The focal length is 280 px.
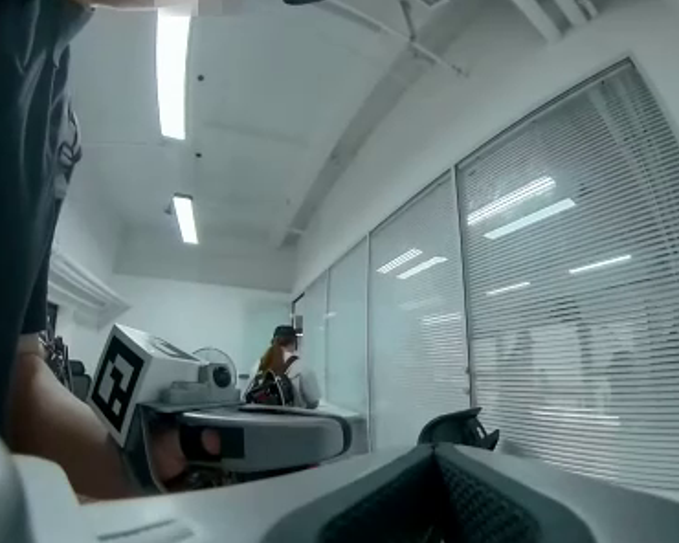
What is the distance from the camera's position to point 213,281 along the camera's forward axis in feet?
16.901

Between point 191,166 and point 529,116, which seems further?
point 191,166

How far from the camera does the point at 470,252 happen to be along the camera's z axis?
134.4 centimetres

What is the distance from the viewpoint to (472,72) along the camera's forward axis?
1582 millimetres

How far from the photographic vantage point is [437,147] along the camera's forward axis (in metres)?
1.802

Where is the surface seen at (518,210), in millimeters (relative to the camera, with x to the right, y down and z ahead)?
(805, -314, 1094)

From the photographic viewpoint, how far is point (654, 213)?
52.8cm

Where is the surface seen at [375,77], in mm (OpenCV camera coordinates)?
(218, -1776, 2326)

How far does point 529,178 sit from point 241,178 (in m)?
3.630

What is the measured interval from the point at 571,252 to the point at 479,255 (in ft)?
1.629

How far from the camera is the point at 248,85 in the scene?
2534 millimetres

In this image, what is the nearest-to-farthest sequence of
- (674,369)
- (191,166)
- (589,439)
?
(674,369)
(589,439)
(191,166)

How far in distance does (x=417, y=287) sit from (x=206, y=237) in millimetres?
4692

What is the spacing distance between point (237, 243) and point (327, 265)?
2.566 meters

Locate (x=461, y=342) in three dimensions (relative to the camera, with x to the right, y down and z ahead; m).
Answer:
(0.610, 0.362, 1.280)

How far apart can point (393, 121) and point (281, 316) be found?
374.3 cm

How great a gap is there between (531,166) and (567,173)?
21.1 cm

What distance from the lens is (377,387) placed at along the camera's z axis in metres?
2.033

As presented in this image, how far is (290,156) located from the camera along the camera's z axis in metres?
3.416

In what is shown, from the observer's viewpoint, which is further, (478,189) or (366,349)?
(366,349)

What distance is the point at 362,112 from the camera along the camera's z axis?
2763 mm

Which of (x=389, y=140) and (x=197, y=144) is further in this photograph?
(x=197, y=144)

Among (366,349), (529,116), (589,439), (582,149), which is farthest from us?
(366,349)
